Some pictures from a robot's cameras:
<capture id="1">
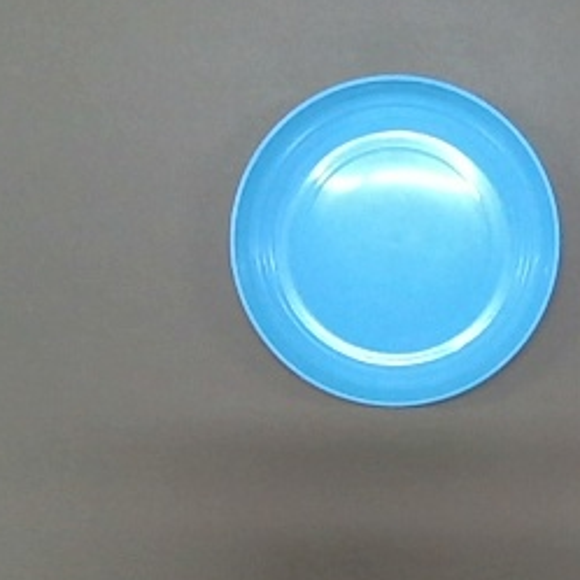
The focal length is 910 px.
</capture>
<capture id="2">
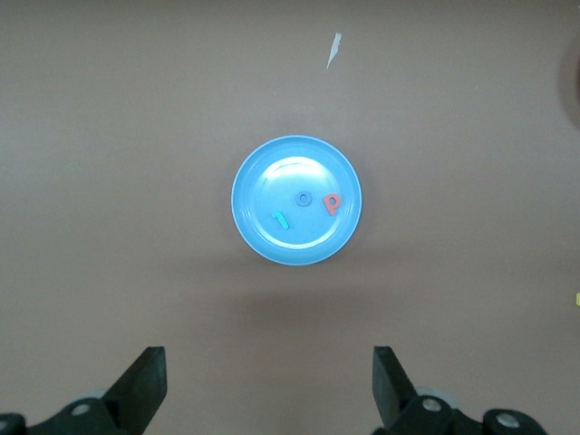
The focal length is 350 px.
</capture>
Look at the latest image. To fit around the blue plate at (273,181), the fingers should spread 7.8 inches.
